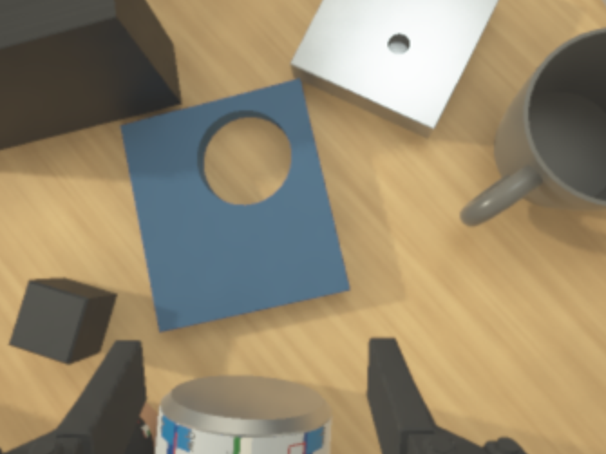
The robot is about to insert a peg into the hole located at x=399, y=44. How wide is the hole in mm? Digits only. 11
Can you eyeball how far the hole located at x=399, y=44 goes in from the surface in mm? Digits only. 10
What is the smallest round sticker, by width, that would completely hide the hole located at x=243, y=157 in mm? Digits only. 49
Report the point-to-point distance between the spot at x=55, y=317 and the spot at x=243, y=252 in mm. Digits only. 94
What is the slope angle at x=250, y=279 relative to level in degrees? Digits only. 0
